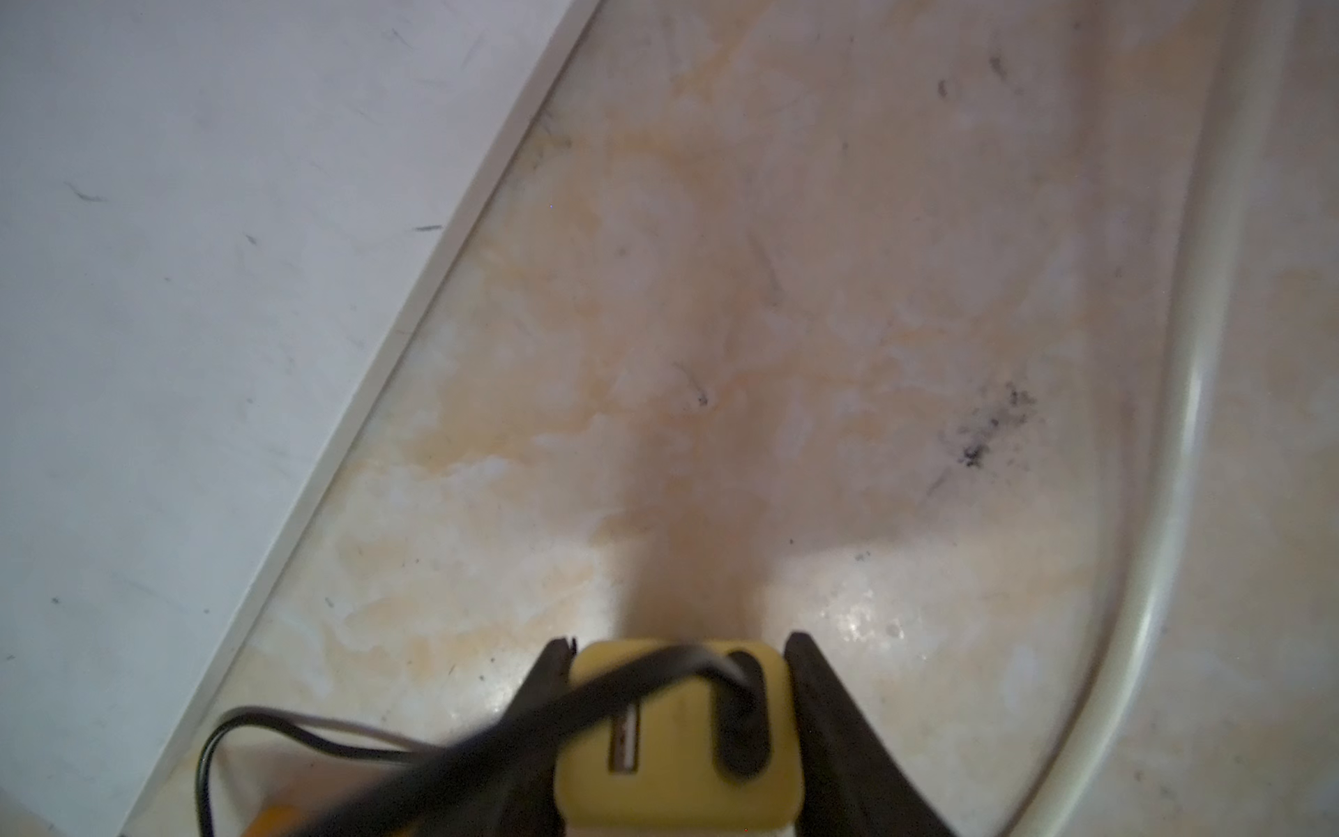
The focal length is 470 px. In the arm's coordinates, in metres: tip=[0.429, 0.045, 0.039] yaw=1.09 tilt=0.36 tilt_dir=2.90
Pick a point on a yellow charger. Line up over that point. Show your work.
Yellow charger: pixel (681, 790)
Spot straight below the gripper: (676, 678)
Error right in the image: about 0.003 m
Error up in the image: about 0.001 m
Image right, in the arm's axes = (cos(yaw), sin(yaw)) = (cos(1.09), sin(1.09)) = (0.462, 0.887)
Image up, in the arm's axes = (-sin(yaw), cos(yaw)) = (-0.887, 0.462)
Move = error right * image right + error up * image up = 0.003 * (0.462, 0.887) + 0.001 * (-0.887, 0.462) = (0.000, 0.003) m
New position = tip + move = (0.429, 0.045) + (0.000, 0.003) = (0.429, 0.048) m
Length of the move = sqrt(0.000^2 + 0.003^2) = 0.003 m
Lined up before moving (within 0.02 m)? 0.003 < 0.02, so yes
